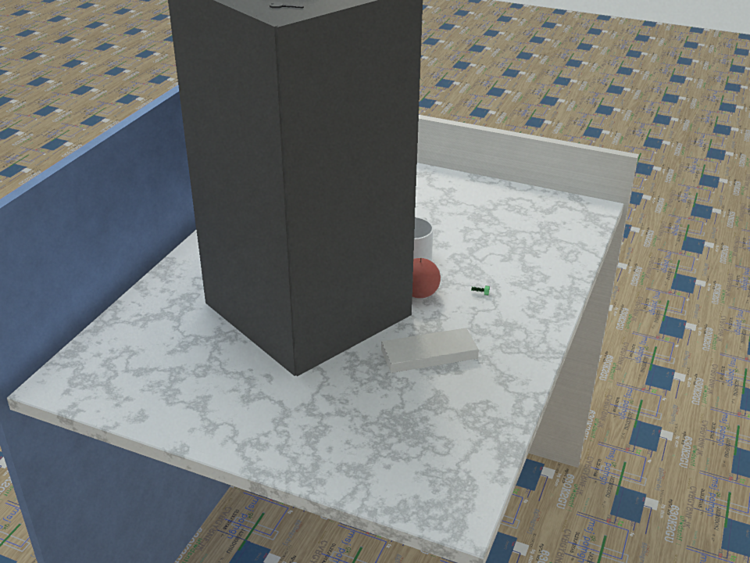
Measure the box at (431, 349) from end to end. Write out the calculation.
Physical span ~ 16.4 cm
Opposite edges: (385, 357), (474, 342)
Span in the image = sqrt((474 - 385)**2 + (357 - 342)**2) = 90 px
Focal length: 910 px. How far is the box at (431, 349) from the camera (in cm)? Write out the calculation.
Depth = focal length * physical span / span in the image = 910 * 16.4 / 90 = 165.8 cm
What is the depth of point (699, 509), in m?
2.42
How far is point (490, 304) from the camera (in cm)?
173.4
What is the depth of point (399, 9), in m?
1.34
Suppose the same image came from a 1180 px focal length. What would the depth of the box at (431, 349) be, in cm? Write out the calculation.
Depth = focal length * physical span / span in the image = 1180 * 16.4 / 90 = 215.0 cm
